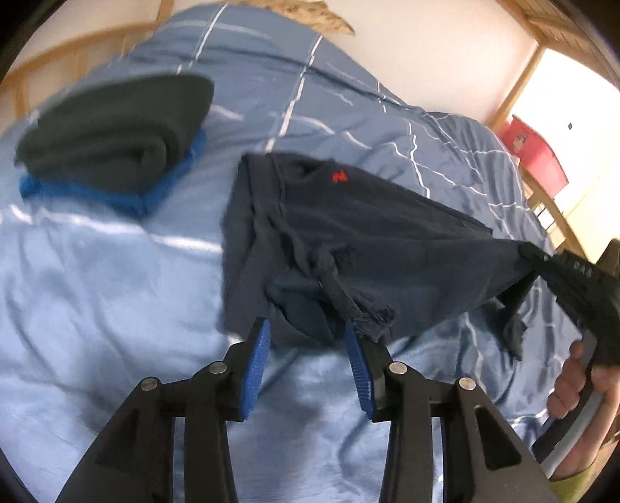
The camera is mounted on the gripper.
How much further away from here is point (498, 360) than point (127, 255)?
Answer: About 60 mm
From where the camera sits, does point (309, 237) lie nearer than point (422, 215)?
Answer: Yes
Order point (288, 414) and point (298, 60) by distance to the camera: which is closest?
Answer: Point (288, 414)
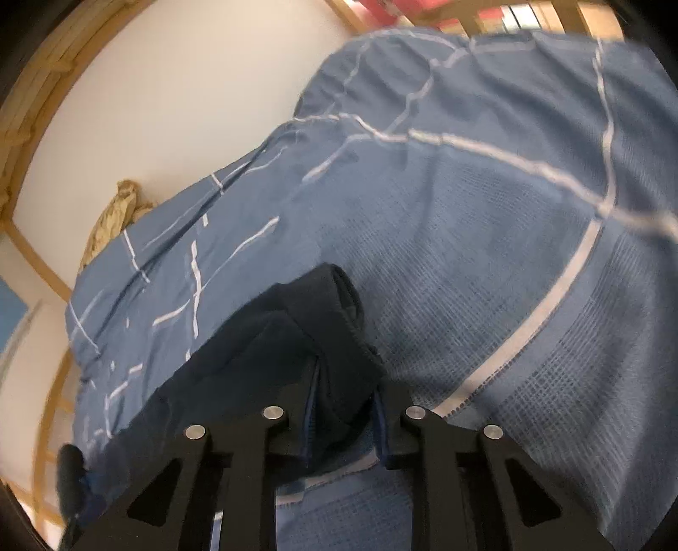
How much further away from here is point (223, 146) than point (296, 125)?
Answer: About 196 mm
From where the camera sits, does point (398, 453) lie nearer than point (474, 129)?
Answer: Yes
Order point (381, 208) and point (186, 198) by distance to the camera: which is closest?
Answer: Point (381, 208)
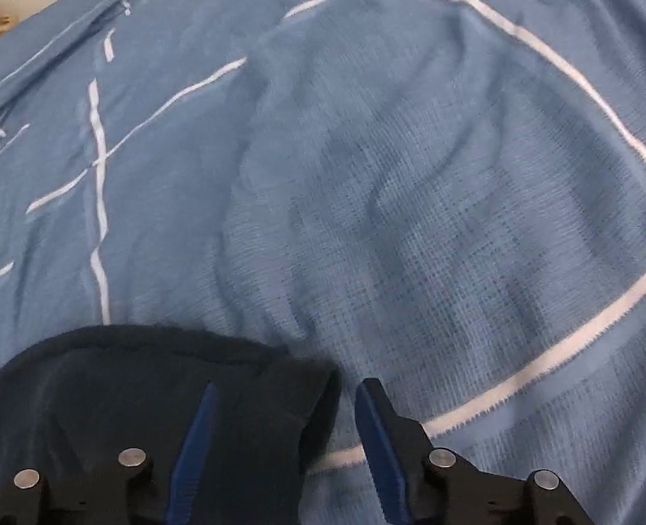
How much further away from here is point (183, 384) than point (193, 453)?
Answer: About 72 mm
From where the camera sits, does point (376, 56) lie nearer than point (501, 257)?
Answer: No
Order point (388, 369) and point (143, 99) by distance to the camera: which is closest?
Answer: Point (388, 369)
